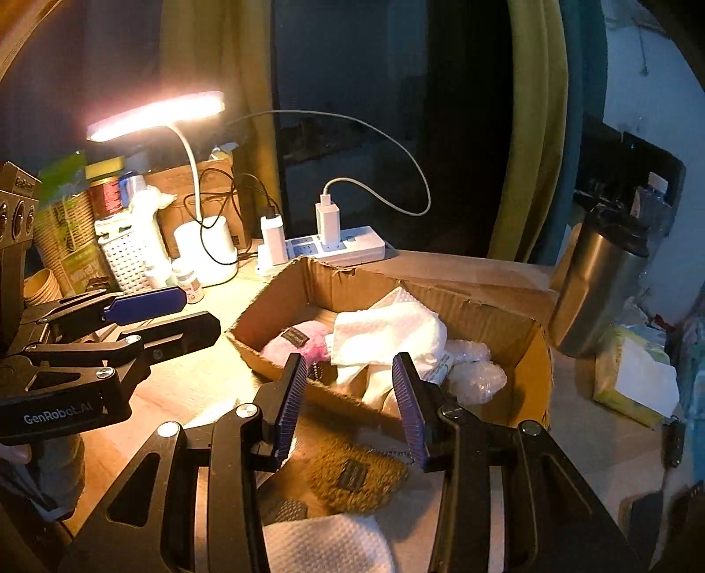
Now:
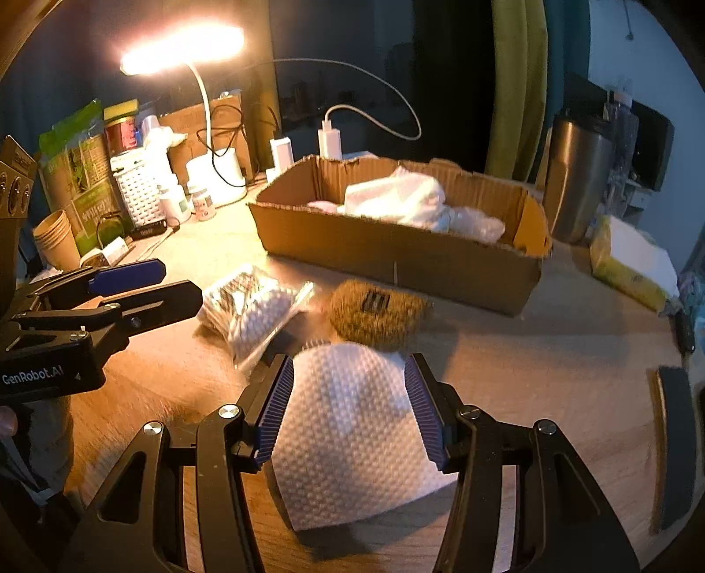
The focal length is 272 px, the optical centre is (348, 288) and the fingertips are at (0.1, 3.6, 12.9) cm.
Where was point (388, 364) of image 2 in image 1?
[360, 528]
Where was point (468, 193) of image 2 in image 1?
[474, 325]
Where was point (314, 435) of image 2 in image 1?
out of view
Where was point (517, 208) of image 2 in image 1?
[525, 340]
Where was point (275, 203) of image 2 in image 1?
[256, 337]
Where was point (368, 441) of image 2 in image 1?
out of view
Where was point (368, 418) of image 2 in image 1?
[336, 572]
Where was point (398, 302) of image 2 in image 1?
[375, 477]
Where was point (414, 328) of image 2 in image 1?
[388, 500]
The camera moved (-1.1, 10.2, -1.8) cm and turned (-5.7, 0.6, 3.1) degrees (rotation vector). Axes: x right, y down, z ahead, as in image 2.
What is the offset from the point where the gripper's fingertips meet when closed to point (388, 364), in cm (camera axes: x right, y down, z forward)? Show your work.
Same point in image 1: (360, 528)
Lens distortion: too large to triangulate
Estimated depth ≈ 16.1 cm
Right of the camera ≈ 2.5 cm
Down from the camera ≈ 4.6 cm
Offset = (right, down, depth) - fingertips = (2.5, 4.6, 16.1) - (0.1, 3.6, 12.9) = (2.4, 1.0, 3.2) cm
Between the fingers? no
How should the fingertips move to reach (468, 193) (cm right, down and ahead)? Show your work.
Same point in image 1: (474, 325)
Lens distortion: too large to triangulate
Estimated depth ≈ 25.5 cm
Right of the camera ≈ 12.7 cm
Down from the camera ≈ -10.0 cm
Offset = (right, down, depth) - fingertips = (12.7, -10.0, 25.5) - (0.1, 3.6, 12.9) = (12.6, -13.6, 12.6) cm
Between the fingers? no
